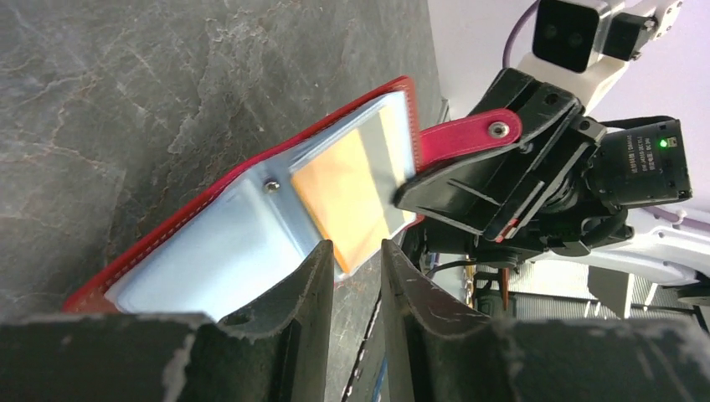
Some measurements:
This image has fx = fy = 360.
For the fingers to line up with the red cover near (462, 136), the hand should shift two inches to the right.
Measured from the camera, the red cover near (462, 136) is eight inches away.
